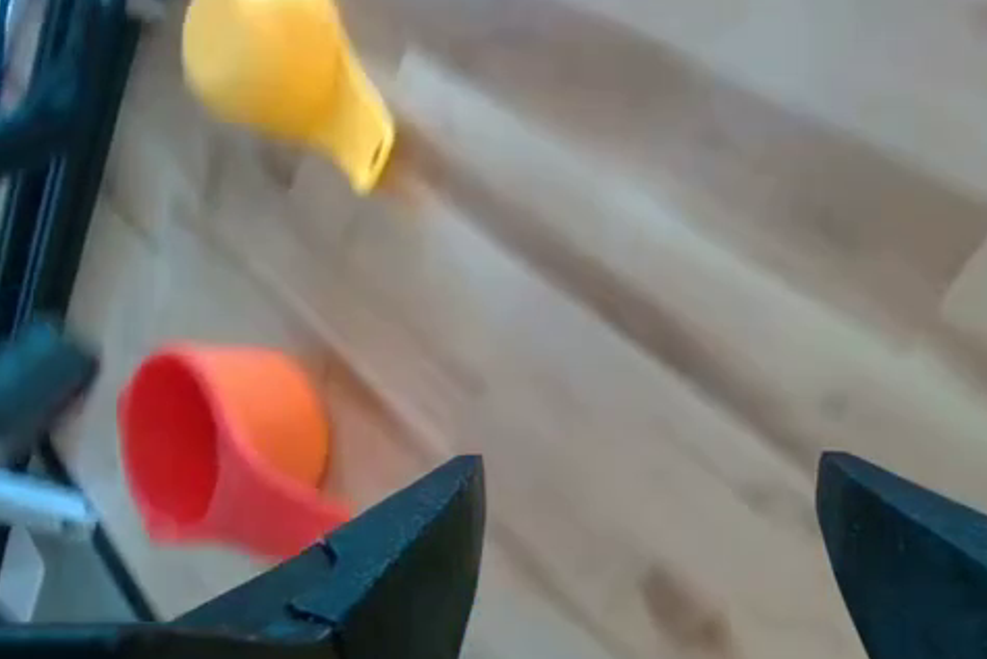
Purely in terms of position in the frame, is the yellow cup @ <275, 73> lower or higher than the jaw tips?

higher

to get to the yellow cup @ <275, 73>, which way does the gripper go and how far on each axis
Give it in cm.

left: 14.8 centimeters, up: 7.2 centimeters and forward: 21.6 centimeters

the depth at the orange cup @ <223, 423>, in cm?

25.9 centimeters

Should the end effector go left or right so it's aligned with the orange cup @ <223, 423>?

left

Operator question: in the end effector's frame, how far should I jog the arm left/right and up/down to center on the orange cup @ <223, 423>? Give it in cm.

left: 15.5 centimeters and down: 5.7 centimeters

